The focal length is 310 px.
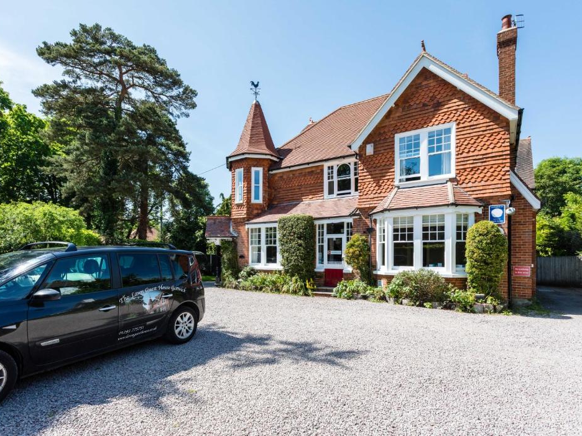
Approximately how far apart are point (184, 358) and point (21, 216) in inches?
436

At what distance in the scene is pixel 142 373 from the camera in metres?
4.46

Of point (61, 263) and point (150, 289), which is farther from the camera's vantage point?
point (150, 289)

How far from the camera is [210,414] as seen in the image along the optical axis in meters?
3.44

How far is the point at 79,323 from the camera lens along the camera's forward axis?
4.20 m

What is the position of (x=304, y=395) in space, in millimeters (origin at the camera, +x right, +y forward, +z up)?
(173, 3904, -2244)

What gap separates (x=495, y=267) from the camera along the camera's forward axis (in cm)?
941

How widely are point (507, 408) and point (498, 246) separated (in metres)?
6.88

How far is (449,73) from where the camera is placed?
1104 cm

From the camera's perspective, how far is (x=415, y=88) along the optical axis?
11870 mm

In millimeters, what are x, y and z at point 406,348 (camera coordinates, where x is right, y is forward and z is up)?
(2167, 5898, -2454)

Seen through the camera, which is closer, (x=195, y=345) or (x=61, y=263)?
(x=61, y=263)

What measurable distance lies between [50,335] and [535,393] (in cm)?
636

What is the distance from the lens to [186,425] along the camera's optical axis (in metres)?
3.21

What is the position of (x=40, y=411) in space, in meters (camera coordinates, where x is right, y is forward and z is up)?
(-2.82, 3.39, -2.17)

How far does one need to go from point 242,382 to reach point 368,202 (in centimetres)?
968

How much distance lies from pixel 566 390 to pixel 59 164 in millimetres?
27994

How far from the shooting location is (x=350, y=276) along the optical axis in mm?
13335

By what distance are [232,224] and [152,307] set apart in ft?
37.8

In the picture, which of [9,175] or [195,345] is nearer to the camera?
[195,345]

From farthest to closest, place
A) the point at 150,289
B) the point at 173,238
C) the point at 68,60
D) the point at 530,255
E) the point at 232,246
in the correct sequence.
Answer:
the point at 173,238, the point at 68,60, the point at 232,246, the point at 530,255, the point at 150,289

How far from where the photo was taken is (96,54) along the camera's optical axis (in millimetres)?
19818

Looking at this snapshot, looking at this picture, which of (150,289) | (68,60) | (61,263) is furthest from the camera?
(68,60)
